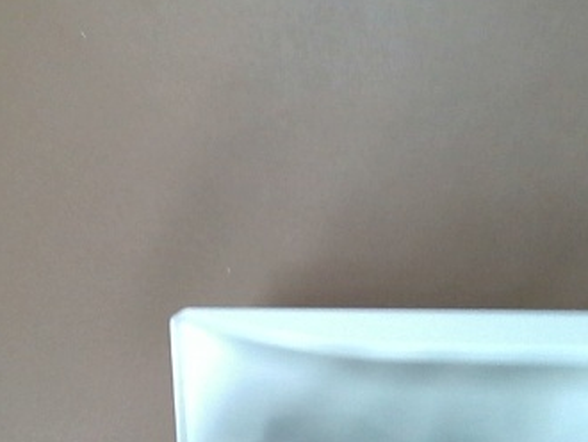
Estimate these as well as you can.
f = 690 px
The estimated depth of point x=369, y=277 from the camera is 412 millimetres.
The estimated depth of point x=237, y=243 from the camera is 416 millimetres.
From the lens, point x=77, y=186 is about 420 millimetres away.
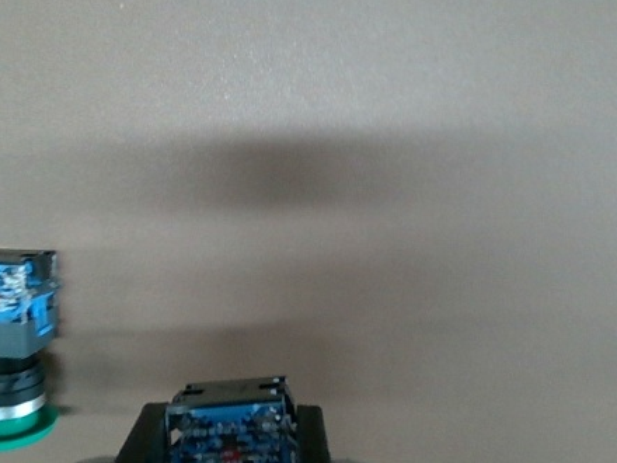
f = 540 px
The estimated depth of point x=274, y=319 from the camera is 231 millimetres.
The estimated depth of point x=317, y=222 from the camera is 224 millimetres.
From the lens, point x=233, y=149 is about 218 millimetres away.
